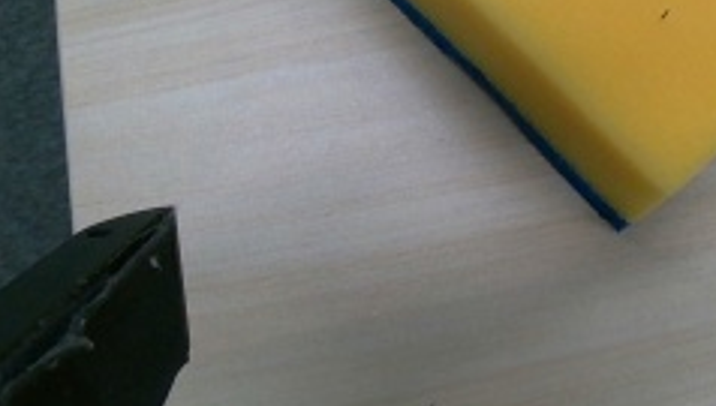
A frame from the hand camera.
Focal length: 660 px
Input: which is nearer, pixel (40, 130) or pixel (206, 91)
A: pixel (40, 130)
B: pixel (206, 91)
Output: B: pixel (206, 91)
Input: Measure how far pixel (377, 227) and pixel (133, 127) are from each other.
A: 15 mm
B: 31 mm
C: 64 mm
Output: C: 64 mm
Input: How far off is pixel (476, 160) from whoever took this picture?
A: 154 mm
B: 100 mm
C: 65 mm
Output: A: 154 mm
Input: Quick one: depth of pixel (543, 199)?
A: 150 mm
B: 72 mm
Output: A: 150 mm
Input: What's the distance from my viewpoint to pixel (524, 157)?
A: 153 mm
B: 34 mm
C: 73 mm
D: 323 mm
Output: A: 153 mm
